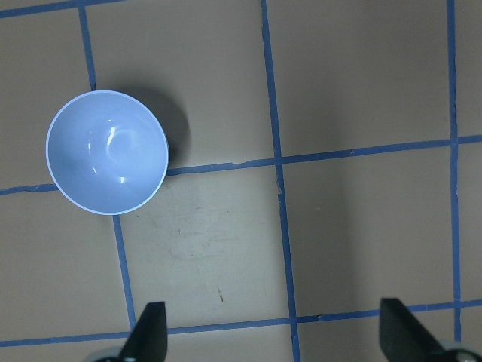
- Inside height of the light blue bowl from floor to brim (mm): 62 mm
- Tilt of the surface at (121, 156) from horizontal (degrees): 2°
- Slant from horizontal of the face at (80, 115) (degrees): 69°
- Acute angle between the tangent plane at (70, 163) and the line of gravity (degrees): 26°
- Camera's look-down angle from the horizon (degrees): 82°
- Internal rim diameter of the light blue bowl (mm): 141 mm
